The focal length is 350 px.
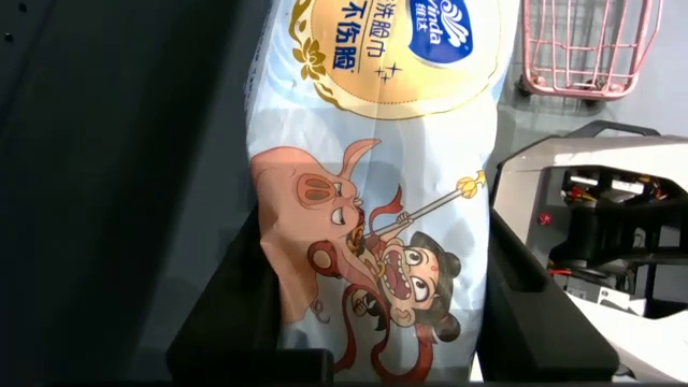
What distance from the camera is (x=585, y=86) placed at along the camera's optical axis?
36.49 inches

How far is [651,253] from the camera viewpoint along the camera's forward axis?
61.2 cm

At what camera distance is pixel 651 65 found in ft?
3.133

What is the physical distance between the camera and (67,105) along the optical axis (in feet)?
0.820

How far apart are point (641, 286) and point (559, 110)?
485 mm

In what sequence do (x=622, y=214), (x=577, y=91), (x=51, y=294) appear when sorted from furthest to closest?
(x=577, y=91) → (x=622, y=214) → (x=51, y=294)

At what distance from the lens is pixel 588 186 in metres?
0.728

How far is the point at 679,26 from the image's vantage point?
0.973 m

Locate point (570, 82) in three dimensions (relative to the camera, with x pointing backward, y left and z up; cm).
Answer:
(-93.7, -62.0, 31.5)

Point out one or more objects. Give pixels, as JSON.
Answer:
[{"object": "pack", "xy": [376, 215]}]

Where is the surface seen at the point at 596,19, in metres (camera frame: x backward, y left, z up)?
(-0.970, -0.715, 0.500)

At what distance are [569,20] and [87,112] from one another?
1170 mm

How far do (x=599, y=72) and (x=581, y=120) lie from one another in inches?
5.34

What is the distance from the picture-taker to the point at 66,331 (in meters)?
0.218

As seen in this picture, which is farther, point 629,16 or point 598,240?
point 629,16

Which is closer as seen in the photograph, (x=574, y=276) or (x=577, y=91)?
(x=574, y=276)

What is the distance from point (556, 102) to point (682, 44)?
1.264ft

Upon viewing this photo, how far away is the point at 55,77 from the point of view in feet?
0.831
